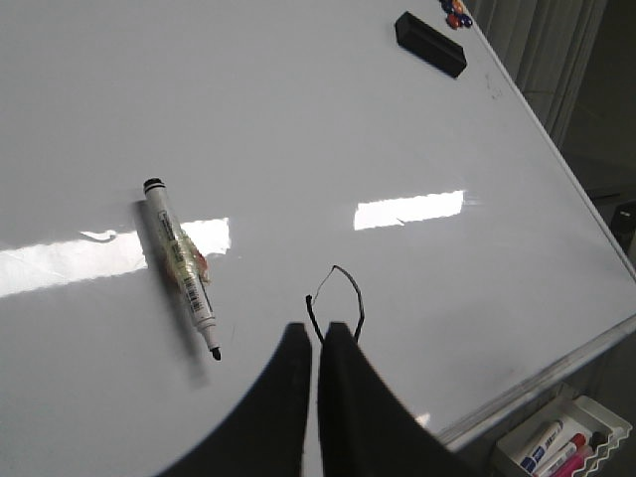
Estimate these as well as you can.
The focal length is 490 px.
I want to know how far point [452, 160] is from the camera. Measure in cm. Answer in a sentence. Point [452, 160] appears at a camera distance of 63.0 cm.
Using depth, how far is point [405, 295] from point [425, 162] (cm)? Answer in a sentence. Taking depth into account, point [405, 295] and point [425, 162] are 19.6 cm apart.
Is the separation between point [178, 69] and the camera under 100 cm? yes
Would you say point [425, 162] sits under 100 cm away from the camera? yes
Of point [405, 295] and point [459, 185], which sits deeper in the scene? Answer in a sentence. When point [405, 295] and point [459, 185] are compared by camera distance, the farther is point [459, 185].
Please estimate how far point [71, 332] lies from point [178, 69]. Measure in cm. Answer in a sentence. The actual distance between point [71, 332] and point [178, 69] is close to 25.0 cm.
Say the depth of point [71, 332]. Measure in cm. Answer in a sentence. The distance between the lens and point [71, 332] is 29.6 cm.
Need depth of point [582, 233] from the camera. Measure in cm. Answer in a sentence. From where the picture was taken, point [582, 233] is about 73.4 cm away.
